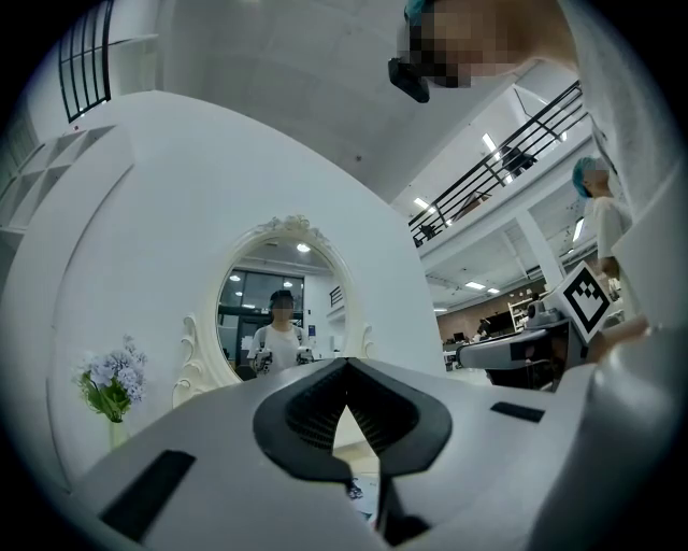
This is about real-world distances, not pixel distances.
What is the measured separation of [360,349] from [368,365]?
0.504 meters

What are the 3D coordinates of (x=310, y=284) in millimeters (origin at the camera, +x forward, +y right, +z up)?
(616, -130, -28)

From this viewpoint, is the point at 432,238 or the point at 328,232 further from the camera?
the point at 432,238

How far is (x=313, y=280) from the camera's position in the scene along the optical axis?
627mm

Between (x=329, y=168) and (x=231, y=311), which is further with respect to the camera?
(x=329, y=168)

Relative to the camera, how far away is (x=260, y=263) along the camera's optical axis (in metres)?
0.546

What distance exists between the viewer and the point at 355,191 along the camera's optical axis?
1100 mm

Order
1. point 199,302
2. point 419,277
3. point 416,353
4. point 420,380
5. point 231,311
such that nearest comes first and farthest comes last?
1. point 420,380
2. point 199,302
3. point 231,311
4. point 416,353
5. point 419,277

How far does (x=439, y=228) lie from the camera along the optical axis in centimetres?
317.6

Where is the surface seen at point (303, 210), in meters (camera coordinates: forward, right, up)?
(0.733, -0.193, 0.322)

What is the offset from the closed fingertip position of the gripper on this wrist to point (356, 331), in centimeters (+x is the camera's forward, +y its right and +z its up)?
(46.6, 3.7, -14.7)

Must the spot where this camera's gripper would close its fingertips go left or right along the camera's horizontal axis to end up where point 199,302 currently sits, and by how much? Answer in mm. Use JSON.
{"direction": "left", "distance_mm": 423}

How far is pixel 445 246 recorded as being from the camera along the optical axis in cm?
281.6

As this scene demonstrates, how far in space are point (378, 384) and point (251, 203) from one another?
773 mm

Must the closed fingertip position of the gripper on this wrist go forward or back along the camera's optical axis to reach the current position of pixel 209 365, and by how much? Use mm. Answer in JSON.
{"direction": "forward", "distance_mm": 214}

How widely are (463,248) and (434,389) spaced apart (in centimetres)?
326.0

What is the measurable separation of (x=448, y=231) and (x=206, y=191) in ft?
11.066

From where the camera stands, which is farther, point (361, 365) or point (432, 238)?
point (432, 238)

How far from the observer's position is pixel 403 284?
89.7 cm

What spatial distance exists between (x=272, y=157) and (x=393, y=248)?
95.6 cm

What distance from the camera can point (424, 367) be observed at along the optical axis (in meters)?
0.708

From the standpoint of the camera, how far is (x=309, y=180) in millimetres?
870

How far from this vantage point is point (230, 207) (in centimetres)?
55.7

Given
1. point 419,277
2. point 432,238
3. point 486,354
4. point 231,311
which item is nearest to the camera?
point 486,354

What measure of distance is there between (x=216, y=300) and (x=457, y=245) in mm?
3357

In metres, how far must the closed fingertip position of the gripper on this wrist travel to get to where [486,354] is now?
0.151

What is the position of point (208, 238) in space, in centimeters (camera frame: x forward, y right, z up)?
(47.3, -48.7, 14.0)
